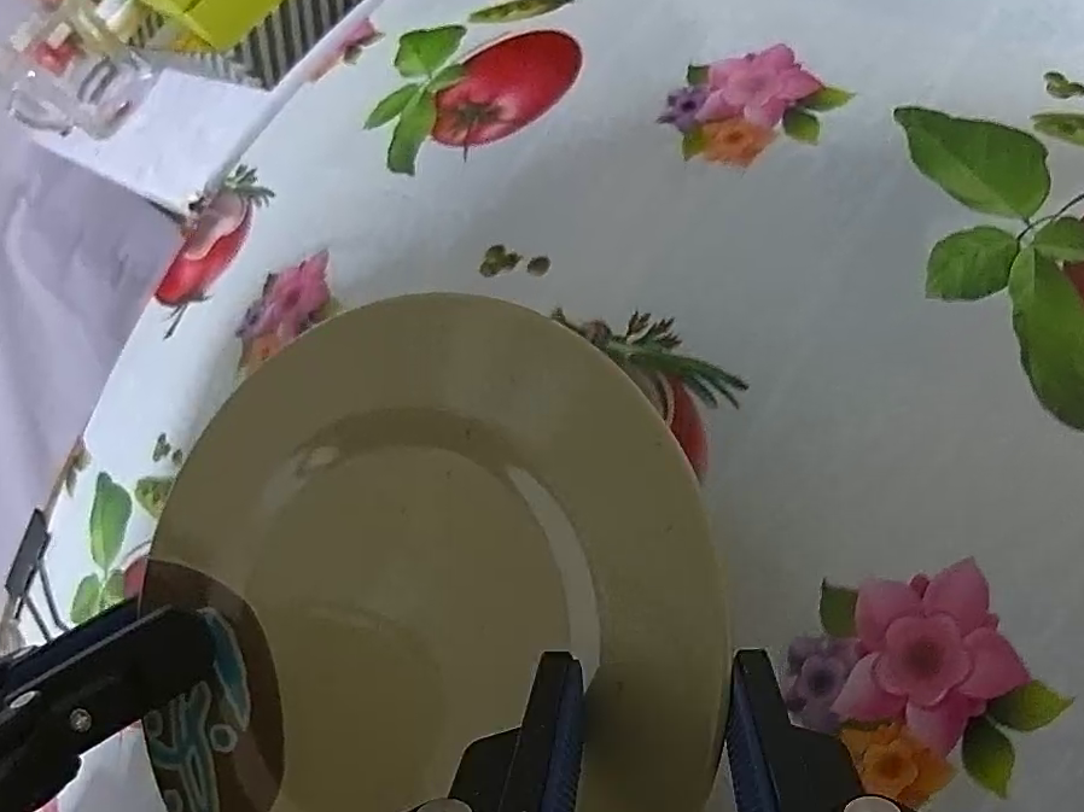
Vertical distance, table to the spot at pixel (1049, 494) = 0.0 cm.
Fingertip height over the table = 3.3 cm.
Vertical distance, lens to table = 15.9 cm.
